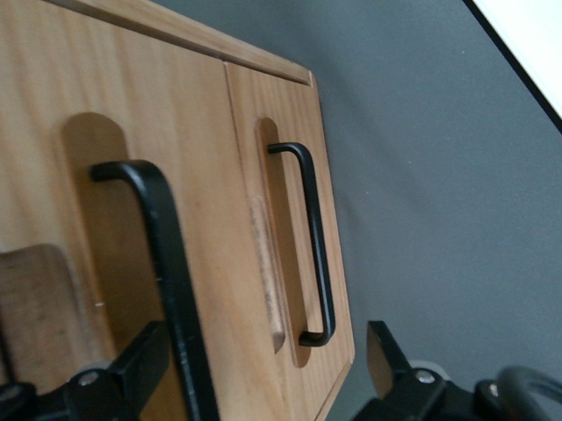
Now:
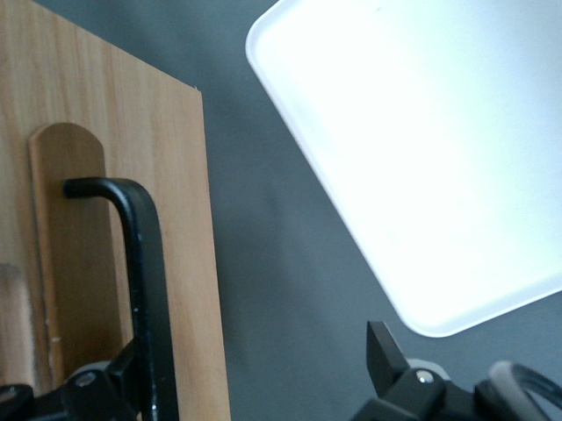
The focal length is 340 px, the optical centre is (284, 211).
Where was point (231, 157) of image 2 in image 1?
[412, 86]
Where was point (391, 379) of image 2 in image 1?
on the gripper
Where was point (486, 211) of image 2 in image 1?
out of view
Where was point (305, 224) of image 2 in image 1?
[522, 160]
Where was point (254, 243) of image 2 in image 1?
[446, 188]
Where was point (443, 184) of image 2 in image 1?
out of view
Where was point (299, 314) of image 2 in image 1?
[510, 269]
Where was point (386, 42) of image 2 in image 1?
out of view
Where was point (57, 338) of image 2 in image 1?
moved
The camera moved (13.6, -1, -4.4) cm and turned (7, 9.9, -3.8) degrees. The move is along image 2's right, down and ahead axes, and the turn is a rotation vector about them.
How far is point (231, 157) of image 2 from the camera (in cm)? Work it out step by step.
In image 1: (412, 86)
Lens distortion: small
With the camera's turn undone = (412, 86) rotated by (-7, -9.9, 3.8) degrees = (351, 142)
Shift in x = 351 - 231 = 120 px
Pixels from centre = 351 - 284 = 67 px
Depth = (focal length * move right - pixels from centre * move ahead) / shift = (340 * 13.6 - 67 * (-4.4)) / 120 = (4624 - (-294.8)) / 120 = 4918.8 / 120 = 41.0 cm
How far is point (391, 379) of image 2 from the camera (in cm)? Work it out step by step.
In image 1: it moves with the camera, so can't triangulate
Depth by eye ~ 10.4 cm
